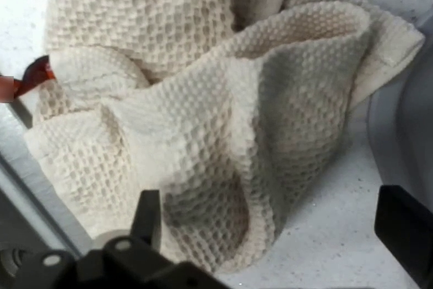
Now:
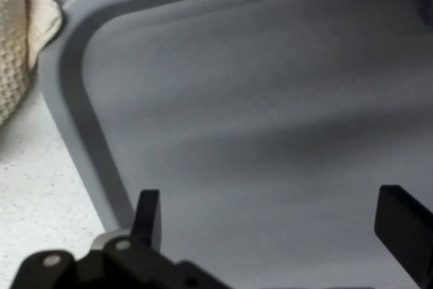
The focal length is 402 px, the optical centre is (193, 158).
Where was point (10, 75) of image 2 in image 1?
[335, 124]
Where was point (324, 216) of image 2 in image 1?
out of view
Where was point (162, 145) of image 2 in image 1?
out of view
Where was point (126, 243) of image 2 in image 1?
on the gripper
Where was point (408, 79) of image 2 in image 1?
out of view
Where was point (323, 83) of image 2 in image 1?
out of view
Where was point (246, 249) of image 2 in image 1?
out of view
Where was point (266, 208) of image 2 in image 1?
out of view
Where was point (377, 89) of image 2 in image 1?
out of view
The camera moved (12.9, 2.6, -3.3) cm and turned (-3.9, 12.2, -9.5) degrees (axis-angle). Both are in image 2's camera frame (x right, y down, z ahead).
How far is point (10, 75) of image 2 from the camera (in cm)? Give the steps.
Match in image 1: (335, 124)
Lens distortion: small
Without the rotation = (335, 124) rotated by (3.9, -12.2, 9.5) degrees = (251, 115)
Parallax in x = 251 - 10 = 241 px
Pixels from centre = 251 - 193 = 58 px
Depth = (focal length · move right - pixels from centre · move ahead) / parallax = (402 · 12.9 - 58 · (-3.3)) / 241 = (5185.8 - (-191.4)) / 241 = 5377.2 / 241 = 22.3 cm
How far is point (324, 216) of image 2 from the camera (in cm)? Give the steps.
Match in image 1: out of view, so can't triangulate
Estimated depth ≈ 29.7 cm
